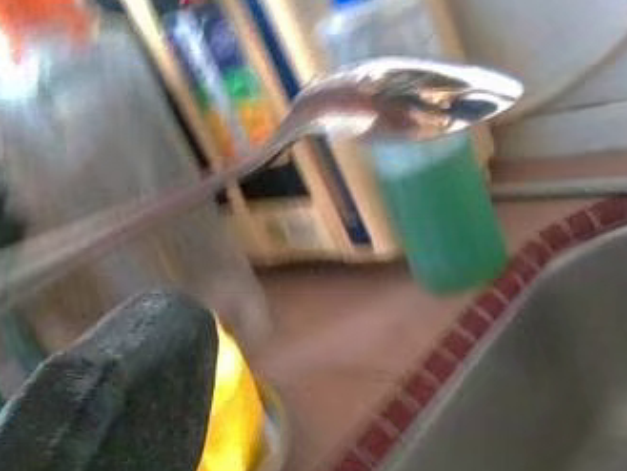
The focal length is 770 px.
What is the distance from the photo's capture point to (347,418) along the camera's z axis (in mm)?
383

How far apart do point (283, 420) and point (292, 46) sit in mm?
209

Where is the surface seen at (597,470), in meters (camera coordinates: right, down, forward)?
(0.177, 0.146, 0.456)

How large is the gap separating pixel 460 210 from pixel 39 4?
0.829 ft

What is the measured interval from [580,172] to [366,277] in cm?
16.8

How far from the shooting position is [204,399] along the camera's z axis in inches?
3.81

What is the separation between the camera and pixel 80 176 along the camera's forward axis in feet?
1.50

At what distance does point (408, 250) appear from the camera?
457mm

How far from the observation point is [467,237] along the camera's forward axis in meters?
0.44

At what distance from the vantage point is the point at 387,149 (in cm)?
42.4

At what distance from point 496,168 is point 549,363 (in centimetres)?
18.8

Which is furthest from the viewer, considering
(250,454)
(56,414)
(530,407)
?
(530,407)

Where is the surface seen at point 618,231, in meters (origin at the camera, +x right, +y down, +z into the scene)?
(0.186, -0.003, 0.452)

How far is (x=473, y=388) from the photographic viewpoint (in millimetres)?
402

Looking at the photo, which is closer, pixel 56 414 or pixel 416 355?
pixel 56 414

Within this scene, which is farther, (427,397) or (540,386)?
(540,386)

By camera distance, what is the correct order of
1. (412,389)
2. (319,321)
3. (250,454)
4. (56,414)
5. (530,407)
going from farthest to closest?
(319,321)
(530,407)
(412,389)
(250,454)
(56,414)

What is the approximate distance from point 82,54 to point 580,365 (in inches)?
13.49

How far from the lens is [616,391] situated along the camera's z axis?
0.47 metres

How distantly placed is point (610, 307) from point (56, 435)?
444 millimetres

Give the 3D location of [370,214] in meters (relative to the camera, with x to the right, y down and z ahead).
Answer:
(0.035, -0.013, 0.469)

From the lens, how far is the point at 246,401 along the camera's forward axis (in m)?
0.35

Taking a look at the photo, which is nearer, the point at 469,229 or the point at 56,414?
the point at 56,414
